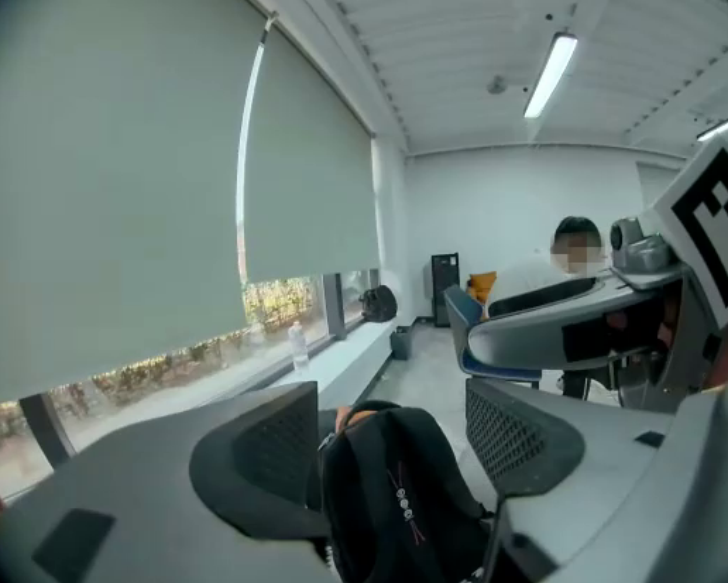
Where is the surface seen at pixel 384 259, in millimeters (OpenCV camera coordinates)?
(255, -412, 2662)

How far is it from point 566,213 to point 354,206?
351.6 cm

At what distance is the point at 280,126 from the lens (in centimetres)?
105.2

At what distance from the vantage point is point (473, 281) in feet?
10.35

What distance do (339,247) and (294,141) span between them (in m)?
0.86

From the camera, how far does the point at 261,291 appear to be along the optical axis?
1225 millimetres

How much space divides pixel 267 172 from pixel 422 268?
3051 mm

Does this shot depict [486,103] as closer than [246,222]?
No

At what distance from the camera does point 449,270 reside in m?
3.04

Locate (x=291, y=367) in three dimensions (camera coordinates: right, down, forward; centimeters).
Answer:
(-46.6, 48.4, 131.4)

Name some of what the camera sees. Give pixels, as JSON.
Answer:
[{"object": "backpack", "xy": [401, 523]}]

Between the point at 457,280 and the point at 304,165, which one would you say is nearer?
the point at 304,165

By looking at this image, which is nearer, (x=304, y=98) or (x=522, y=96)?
(x=304, y=98)

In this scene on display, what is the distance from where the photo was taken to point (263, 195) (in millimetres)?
1017

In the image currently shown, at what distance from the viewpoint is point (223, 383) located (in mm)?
973

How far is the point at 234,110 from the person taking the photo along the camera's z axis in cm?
76.5

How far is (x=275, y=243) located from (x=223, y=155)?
1.666ft

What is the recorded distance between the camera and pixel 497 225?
118.77 inches
